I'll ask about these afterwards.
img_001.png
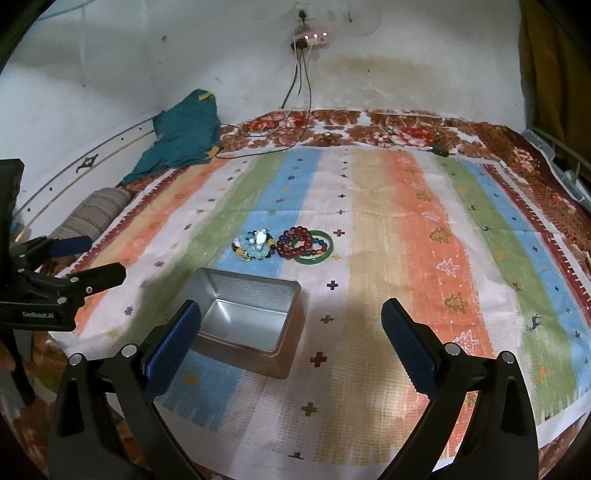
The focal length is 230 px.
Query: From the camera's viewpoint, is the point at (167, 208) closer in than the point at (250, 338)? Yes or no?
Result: No.
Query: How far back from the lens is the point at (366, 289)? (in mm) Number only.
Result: 296
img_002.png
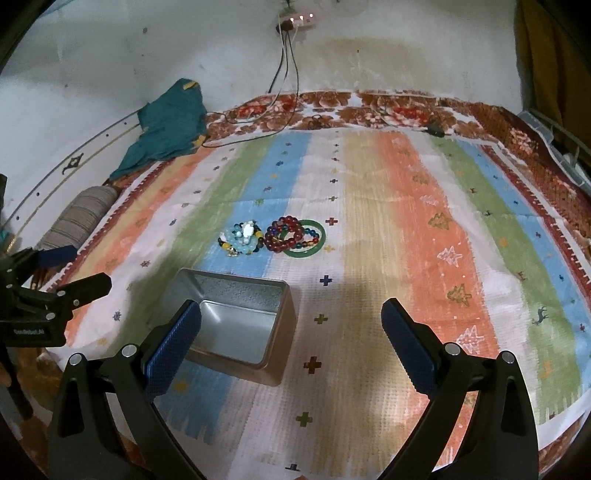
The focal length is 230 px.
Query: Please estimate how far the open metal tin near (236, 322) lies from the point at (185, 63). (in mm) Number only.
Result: 1261
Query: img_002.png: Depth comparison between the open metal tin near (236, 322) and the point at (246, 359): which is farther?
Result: open metal tin near (236, 322)
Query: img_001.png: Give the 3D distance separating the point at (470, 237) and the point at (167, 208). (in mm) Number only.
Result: 736
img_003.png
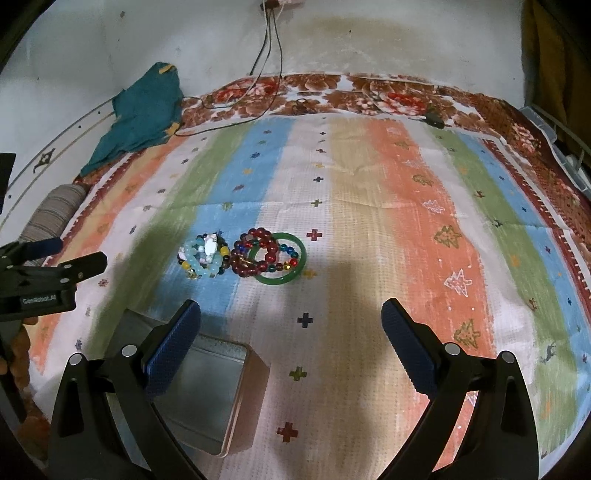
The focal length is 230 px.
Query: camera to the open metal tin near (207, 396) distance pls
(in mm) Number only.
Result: 121
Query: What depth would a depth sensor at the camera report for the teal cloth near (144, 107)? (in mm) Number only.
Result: 662
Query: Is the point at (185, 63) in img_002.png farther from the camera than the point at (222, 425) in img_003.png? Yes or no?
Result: Yes.
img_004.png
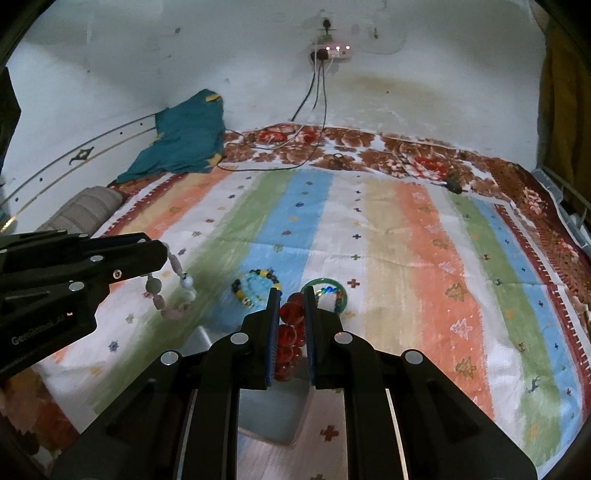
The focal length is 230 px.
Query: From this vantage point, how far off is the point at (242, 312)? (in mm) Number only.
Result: 314
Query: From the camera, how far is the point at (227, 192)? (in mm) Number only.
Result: 616
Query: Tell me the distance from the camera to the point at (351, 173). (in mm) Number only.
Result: 703
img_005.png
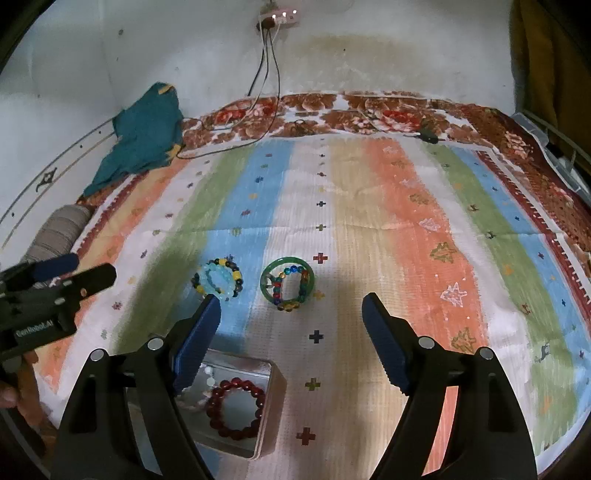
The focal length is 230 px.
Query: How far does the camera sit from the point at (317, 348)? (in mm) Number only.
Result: 229
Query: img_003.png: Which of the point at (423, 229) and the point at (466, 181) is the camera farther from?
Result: point at (466, 181)
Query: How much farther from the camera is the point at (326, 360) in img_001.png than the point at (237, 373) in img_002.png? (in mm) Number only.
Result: 34
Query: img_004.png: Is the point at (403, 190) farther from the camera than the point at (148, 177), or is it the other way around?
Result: point at (148, 177)
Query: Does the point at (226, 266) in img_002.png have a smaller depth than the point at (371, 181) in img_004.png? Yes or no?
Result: Yes.
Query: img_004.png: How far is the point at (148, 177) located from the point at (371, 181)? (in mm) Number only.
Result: 839
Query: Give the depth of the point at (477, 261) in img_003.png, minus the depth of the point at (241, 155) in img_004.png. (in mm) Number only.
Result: -630
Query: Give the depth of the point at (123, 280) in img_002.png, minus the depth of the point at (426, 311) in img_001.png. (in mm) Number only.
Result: 82
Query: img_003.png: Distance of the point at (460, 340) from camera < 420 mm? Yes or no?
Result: Yes.
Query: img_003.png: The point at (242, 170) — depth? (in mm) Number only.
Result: 423
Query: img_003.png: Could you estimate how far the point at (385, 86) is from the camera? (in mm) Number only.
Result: 637
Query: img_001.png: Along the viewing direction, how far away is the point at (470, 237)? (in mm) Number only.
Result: 339
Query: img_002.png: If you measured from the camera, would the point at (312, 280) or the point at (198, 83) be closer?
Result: point at (312, 280)
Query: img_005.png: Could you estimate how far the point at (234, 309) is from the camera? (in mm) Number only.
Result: 280
